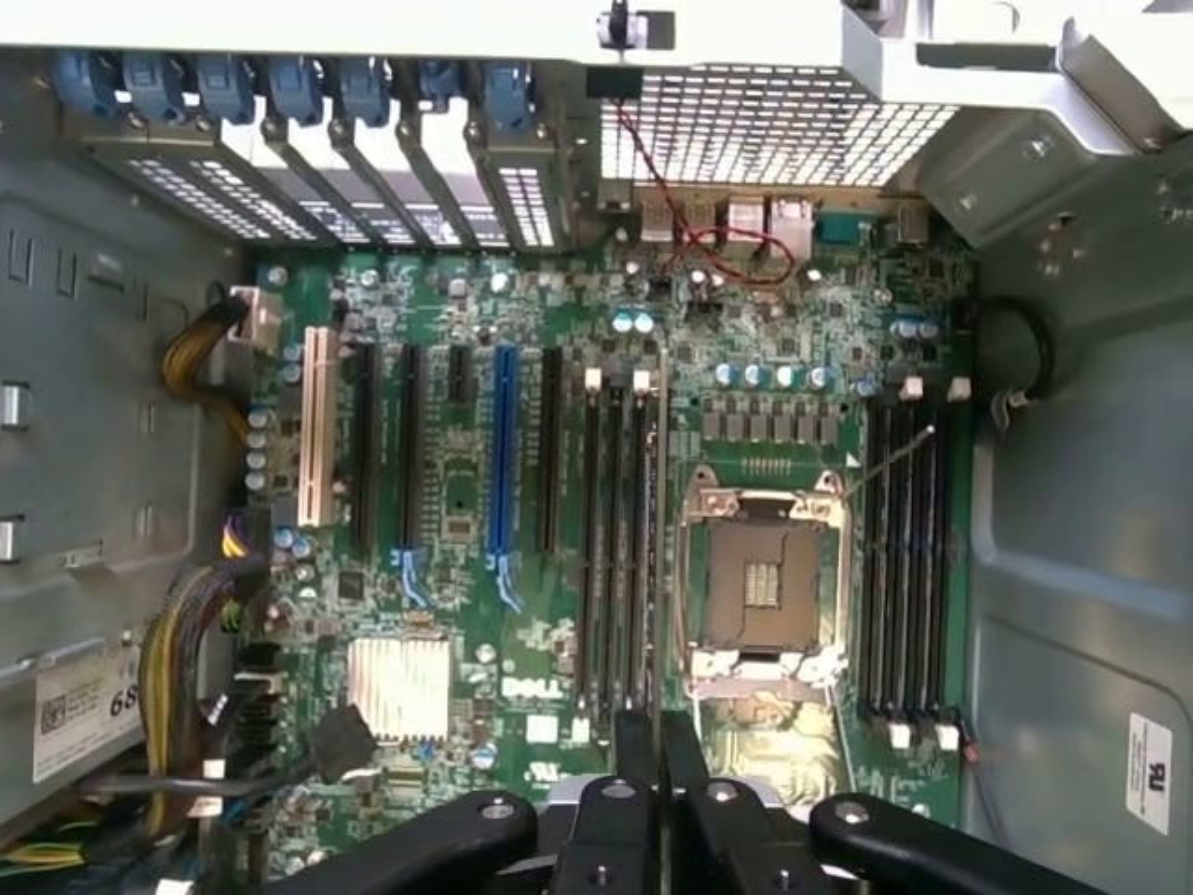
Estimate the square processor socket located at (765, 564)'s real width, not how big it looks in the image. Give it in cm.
approximately 4.9 cm
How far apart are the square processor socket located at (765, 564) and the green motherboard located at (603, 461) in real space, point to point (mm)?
approximately 85 mm
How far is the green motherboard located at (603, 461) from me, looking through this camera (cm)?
approximately 32.6 cm
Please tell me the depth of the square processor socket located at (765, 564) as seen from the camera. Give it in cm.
approximately 32.5 cm
